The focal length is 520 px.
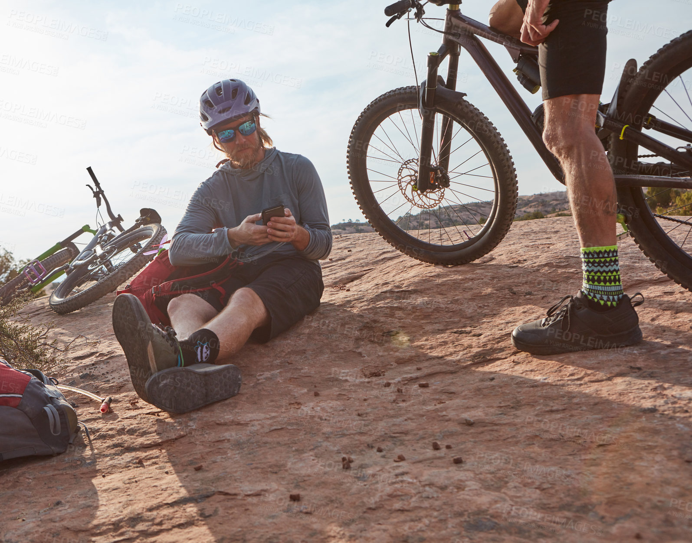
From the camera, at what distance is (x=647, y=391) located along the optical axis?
179 centimetres

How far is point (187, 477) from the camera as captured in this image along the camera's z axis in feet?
5.59

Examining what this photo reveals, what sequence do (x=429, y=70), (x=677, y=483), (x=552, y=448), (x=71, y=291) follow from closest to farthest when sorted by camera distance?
(x=677, y=483)
(x=552, y=448)
(x=429, y=70)
(x=71, y=291)

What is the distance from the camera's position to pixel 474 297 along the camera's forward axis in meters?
3.27

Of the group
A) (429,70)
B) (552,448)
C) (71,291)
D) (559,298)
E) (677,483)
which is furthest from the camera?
(71,291)

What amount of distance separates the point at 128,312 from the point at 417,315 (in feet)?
5.48

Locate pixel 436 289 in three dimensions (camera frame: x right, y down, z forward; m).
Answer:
(0.60, 0.12, 3.47)

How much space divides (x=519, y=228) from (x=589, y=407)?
3.73 meters

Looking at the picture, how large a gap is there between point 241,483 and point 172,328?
1041mm

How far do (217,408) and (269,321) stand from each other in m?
0.74

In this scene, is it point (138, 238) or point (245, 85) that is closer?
point (245, 85)

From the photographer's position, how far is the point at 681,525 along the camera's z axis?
117 centimetres

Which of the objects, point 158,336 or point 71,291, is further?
point 71,291

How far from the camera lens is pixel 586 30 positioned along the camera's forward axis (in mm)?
2299

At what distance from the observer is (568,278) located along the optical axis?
3.33 m

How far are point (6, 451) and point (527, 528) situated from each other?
189 cm

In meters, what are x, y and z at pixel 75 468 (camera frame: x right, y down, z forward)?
(-1.01, 0.74, 1.94)

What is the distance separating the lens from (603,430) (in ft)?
5.24

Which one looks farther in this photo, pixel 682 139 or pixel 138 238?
pixel 138 238

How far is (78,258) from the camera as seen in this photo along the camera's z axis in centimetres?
667

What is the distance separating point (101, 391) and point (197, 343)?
806mm

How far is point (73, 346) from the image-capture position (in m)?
3.96

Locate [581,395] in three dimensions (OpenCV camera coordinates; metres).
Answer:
(0.85, 0.45, 1.87)
